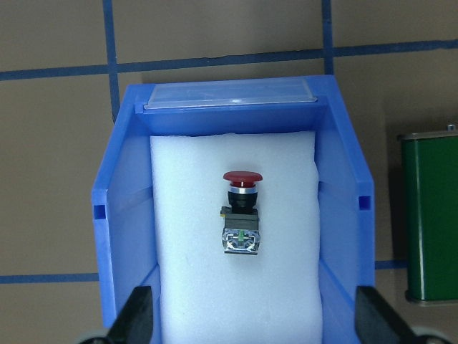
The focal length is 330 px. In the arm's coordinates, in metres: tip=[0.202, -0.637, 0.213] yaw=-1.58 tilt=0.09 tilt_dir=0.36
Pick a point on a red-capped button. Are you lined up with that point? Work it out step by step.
Red-capped button: at (240, 178)
Going straight down, the gripper lands at: (250, 229)
Error right in the image ≈ -0.008 m
Error up in the image ≈ 0.049 m
Image right, in the arm's axes = (cos(yaw), sin(yaw)) = (cos(-1.58), sin(-1.58)) = (-0.009, -1.000)
Image up, in the arm's axes = (-sin(yaw), cos(yaw)) = (1.000, -0.009)
Move = error right × image right + error up × image up = -0.008 × (-0.009, -1.000) + 0.049 × (1.000, -0.009) = (0.049, 0.008) m
Target = tip + move = (0.202, -0.637) + (0.049, 0.008) = (0.251, -0.629) m
Distance to move = √(0.049² + 0.008²) = 0.050 m
Lined up (within 0.02 m)? 0.050 ≥ 0.02, so no
